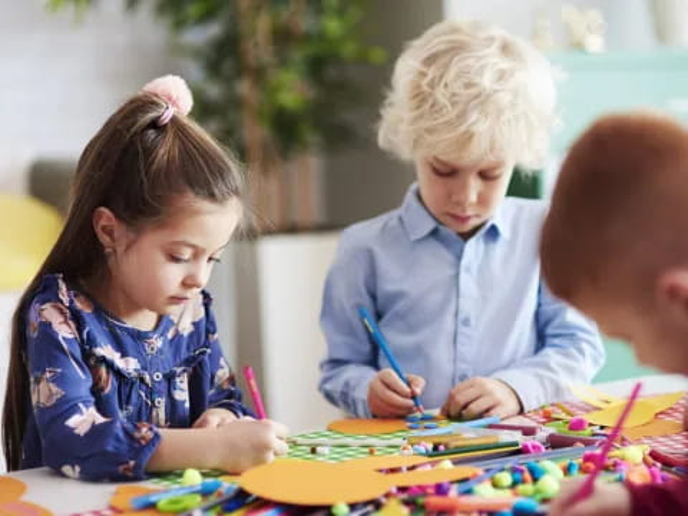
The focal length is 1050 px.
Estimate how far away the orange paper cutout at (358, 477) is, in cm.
99.3
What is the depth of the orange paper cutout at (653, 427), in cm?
120.1
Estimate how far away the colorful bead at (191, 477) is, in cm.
103.2
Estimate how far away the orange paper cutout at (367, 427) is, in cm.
127.5
